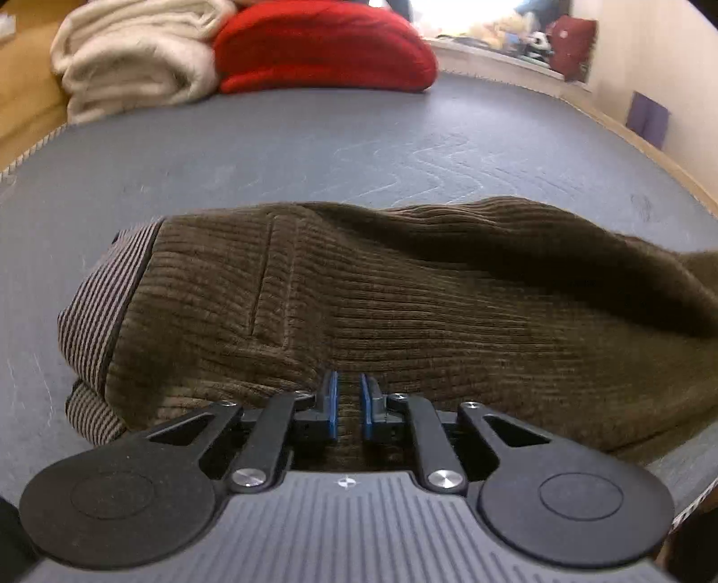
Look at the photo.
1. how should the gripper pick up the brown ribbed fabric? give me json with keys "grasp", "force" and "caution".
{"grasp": "pinch a raised fold or an edge between the fingertips", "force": "gentle but firm enough that the cloth doesn't slip", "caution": "lift slowly since the fabric is floppy and may drag or bunch up"}
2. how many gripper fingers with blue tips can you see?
there are two gripper fingers with blue tips.
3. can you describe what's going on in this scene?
a gripper with two dark fingers is facing a brown ribbed piece of fabric spread over a flat grey surface. behind it there's some rolled or folded cream bedding next to a puffy red item. a bright window with a cluttered sill is at the back.
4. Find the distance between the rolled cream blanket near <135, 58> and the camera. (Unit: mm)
about 559 mm
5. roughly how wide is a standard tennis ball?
a standard tennis ball is about 6.7 cm across.
